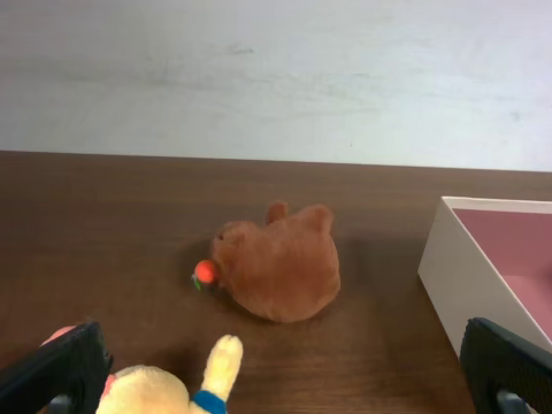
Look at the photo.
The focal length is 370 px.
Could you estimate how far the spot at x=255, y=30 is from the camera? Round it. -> 53 cm
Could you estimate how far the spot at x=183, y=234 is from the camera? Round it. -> 43 cm
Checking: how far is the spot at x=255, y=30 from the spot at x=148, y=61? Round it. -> 16 cm
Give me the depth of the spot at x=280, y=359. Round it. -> 29 cm
